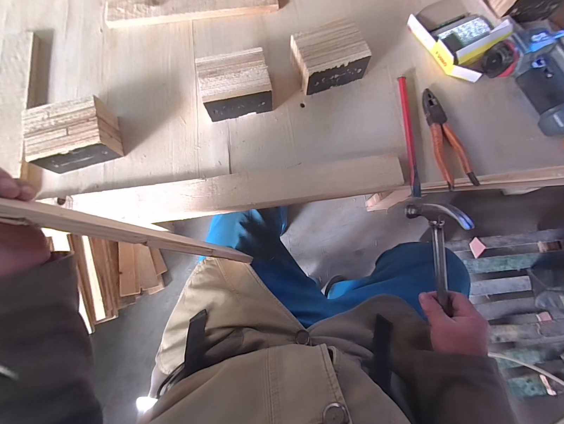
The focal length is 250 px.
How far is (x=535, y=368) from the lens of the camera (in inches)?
31.57

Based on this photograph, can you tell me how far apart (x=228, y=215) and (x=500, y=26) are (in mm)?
634

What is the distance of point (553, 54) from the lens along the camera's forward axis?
1.520ft

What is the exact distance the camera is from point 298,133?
462mm

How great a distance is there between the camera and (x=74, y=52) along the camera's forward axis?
516 millimetres

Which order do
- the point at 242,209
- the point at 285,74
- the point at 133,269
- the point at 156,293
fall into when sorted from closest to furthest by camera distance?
the point at 242,209
the point at 285,74
the point at 133,269
the point at 156,293

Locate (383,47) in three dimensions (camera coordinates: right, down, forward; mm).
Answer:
(207, -336, 506)

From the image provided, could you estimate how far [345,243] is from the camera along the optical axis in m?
1.06

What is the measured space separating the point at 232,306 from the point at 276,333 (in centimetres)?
9.2

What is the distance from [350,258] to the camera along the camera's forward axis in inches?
40.60

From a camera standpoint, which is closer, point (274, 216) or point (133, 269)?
point (274, 216)

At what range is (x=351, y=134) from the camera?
1.509ft

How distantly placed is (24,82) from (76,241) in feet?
1.87

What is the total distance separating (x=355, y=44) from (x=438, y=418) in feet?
1.91

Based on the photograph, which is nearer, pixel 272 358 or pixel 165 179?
pixel 272 358

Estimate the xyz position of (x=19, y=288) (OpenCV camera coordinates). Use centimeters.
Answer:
(-21.7, 6.3, 20.4)

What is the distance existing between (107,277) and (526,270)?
59.01 inches

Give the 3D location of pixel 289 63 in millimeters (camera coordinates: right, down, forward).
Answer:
(15, -299, 498)

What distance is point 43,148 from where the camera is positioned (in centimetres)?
39.6

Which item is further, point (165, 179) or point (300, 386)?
point (165, 179)

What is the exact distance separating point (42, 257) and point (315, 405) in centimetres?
29.2

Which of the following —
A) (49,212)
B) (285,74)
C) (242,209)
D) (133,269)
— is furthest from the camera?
(133,269)

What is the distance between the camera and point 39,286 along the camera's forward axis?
0.22 m
